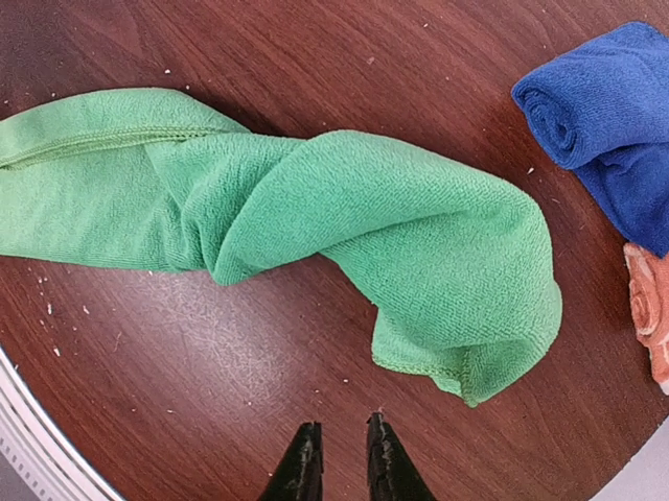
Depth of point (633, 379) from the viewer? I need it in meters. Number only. 0.184
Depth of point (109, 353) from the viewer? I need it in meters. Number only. 0.196
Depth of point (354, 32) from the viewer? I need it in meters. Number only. 0.182
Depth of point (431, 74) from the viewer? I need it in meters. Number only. 0.181
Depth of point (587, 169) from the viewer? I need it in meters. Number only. 0.173
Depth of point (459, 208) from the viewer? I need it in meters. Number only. 0.126
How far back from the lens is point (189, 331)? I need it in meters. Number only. 0.193
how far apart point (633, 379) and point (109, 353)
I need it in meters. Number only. 0.371
